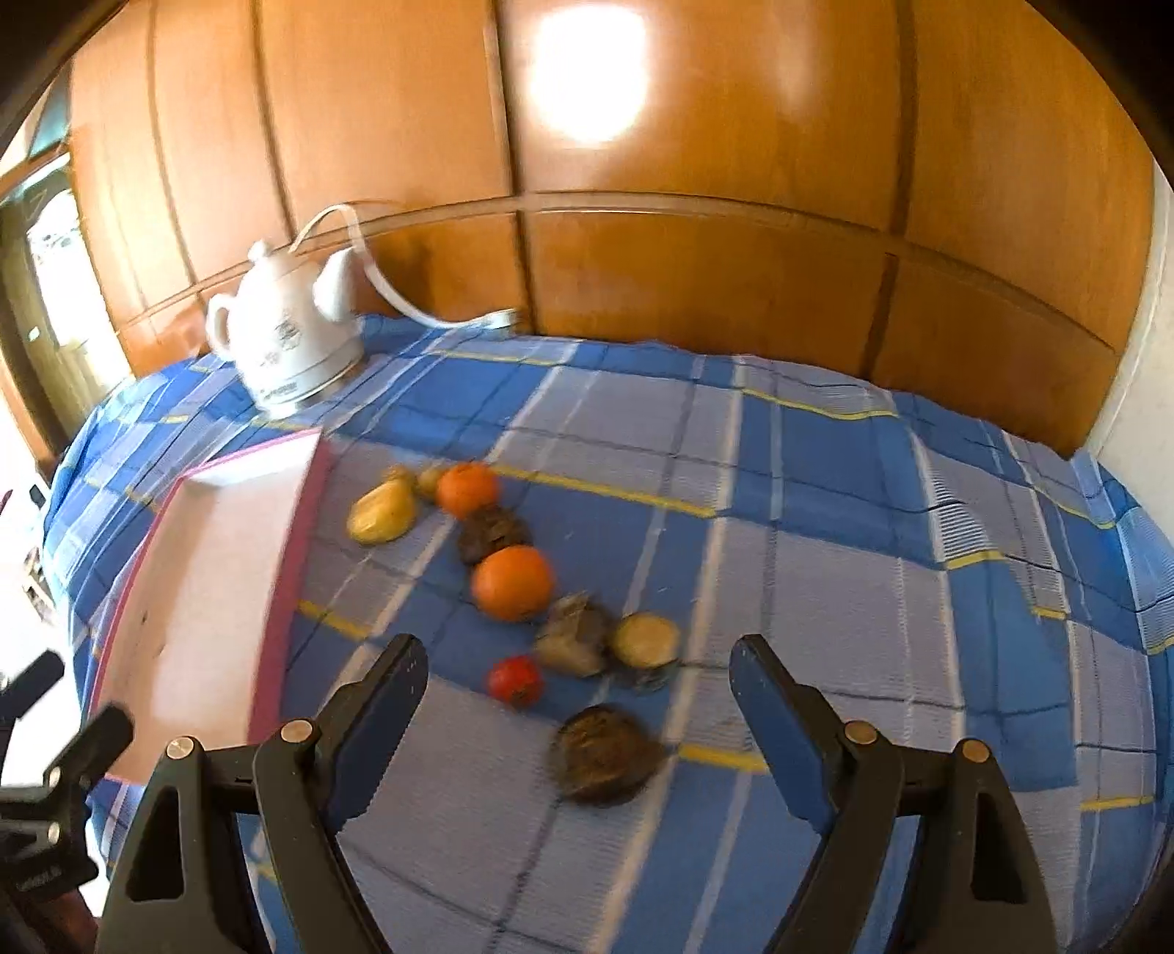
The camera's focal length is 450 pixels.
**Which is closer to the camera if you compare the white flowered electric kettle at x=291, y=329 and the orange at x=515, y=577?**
The orange.

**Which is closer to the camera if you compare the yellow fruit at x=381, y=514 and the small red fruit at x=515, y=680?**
The small red fruit.

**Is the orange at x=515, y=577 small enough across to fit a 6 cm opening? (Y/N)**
Y

